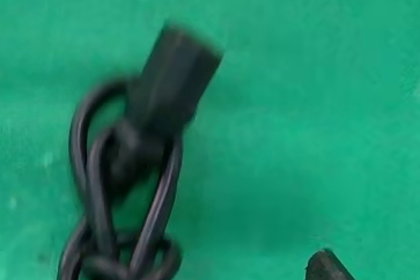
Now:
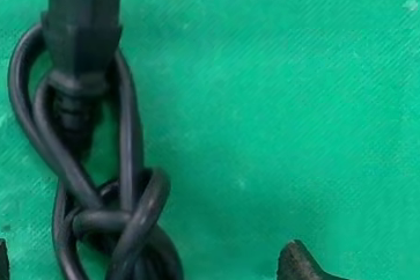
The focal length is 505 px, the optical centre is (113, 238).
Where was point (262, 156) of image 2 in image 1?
[278, 211]
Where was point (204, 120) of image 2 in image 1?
[229, 175]
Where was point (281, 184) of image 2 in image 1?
[294, 237]
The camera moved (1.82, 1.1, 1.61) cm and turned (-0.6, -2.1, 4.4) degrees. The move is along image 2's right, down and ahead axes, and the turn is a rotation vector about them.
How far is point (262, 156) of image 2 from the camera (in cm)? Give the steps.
Same point in image 1: (278, 211)
Lens distortion: small
Without the rotation = (278, 211) rotated by (0.6, 2.1, -4.4) degrees = (296, 192)
Disparity in y = 192 - 156 = 36 px
Pixels from centre = 192 - 238 = -46 px
Depth = (focal length * move down - pixels from centre * move ahead) / disparity = (505 * 1.1 - (-46) * 1.61) / 36 = (555.5 - (-74.06)) / 36 = 629.56 / 36 = 17.5 cm
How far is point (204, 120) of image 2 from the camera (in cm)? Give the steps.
Same point in image 1: (229, 175)
Lens distortion: small
Without the rotation = (229, 175) rotated by (0.6, 2.1, -4.4) degrees = (243, 160)
Disparity in y = 160 - 120 = 40 px
Pixels from centre = 160 - 238 = -78 px
Depth = (focal length * move down - pixels from centre * move ahead) / disparity = (505 * 1.1 - (-78) * 1.61) / 40 = (555.5 - (-125.58)) / 40 = 681.08 / 40 = 17.0 cm
